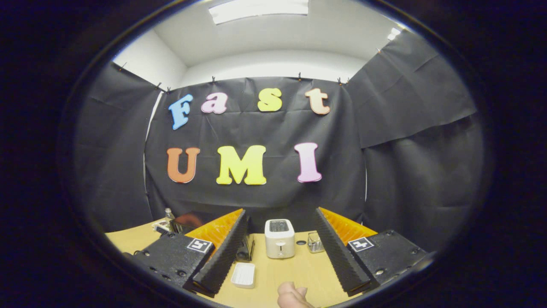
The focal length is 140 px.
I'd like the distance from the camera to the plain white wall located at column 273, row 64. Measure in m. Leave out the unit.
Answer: 1.34
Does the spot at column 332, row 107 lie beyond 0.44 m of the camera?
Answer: Yes.
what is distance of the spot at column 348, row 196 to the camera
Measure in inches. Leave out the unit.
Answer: 34
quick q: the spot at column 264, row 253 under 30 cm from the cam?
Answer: No.
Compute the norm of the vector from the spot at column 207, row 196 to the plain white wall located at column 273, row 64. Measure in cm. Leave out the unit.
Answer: 174
